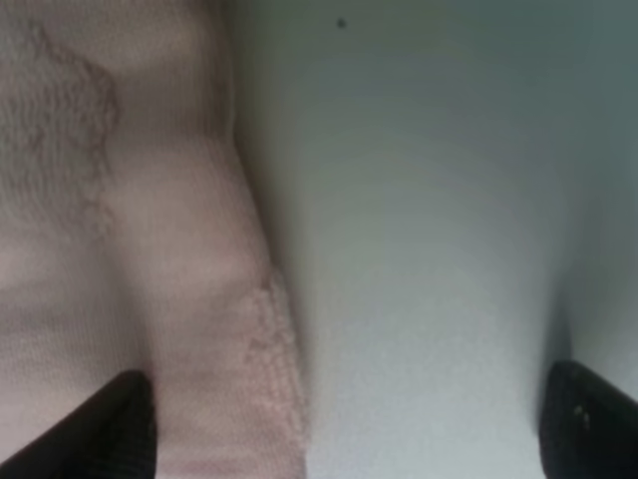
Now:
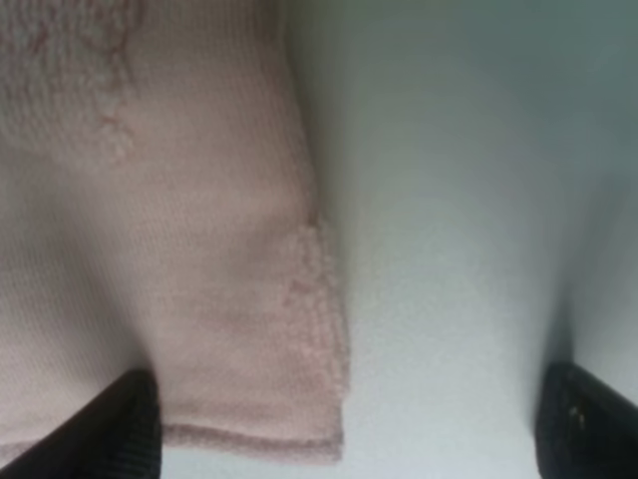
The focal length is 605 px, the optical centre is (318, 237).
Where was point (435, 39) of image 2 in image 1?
[361, 129]
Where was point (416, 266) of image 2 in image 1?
[362, 325]
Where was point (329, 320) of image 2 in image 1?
[286, 374]
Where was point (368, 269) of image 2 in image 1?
[320, 328]
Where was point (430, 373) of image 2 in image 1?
[382, 425]
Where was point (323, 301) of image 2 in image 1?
[280, 357]
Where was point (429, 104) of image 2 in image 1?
[361, 183]
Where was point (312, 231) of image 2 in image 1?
[265, 293]
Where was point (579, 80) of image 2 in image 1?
[487, 160]
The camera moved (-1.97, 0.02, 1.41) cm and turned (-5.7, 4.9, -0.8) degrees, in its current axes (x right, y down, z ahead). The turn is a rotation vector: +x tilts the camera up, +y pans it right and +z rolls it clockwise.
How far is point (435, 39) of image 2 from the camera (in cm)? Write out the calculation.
Same point in image 1: (361, 129)
Lens distortion: small
Corrected for the turn = (361, 129) rotated by (5.7, -4.9, 0.8) degrees = (311, 66)
Disparity in x = 311 - 435 = -124 px
Pixels from centre = 311 - 318 = -7 px
Depth = (focal length · move right - pixels from centre · move ahead) / disparity = (605 · (-1.97) - (-7) · 1.41) / (-124) = (-1191.85 - (-9.87)) / (-124) = -1181.98 / (-124) = 9.5 cm
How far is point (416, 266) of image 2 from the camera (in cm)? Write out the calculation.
Same point in image 1: (362, 325)
Lens distortion: small
Corrected for the turn = (362, 325) rotated by (5.7, -4.9, 0.8) degrees = (309, 264)
Disparity in x = 309 - 416 = -107 px
Pixels from centre = 309 - 318 = -9 px
Depth = (focal length · move right - pixels from centre · move ahead) / disparity = (605 · (-1.97) - (-9) · 1.41) / (-107) = (-1191.85 - (-12.69)) / (-107) = -1179.16 / (-107) = 11.0 cm
